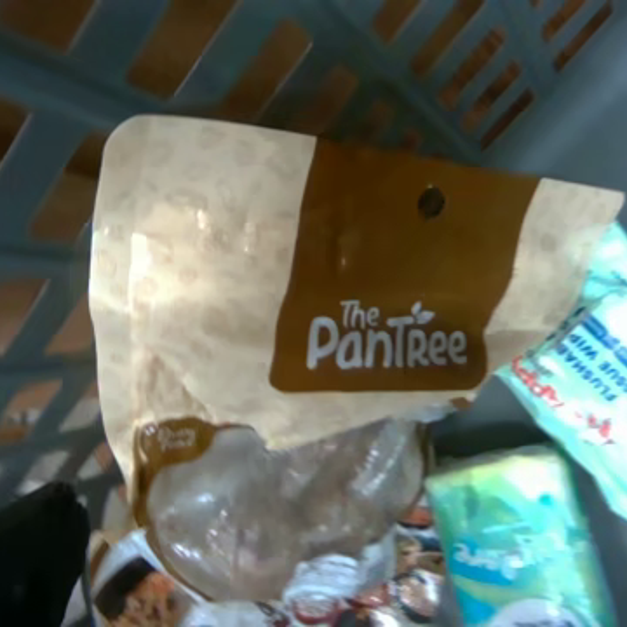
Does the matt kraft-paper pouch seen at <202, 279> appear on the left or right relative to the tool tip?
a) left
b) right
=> a
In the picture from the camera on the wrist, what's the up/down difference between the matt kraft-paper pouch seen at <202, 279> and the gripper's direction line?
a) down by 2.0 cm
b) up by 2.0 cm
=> b
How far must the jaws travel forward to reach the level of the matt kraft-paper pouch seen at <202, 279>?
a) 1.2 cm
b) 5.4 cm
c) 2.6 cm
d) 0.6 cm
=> b
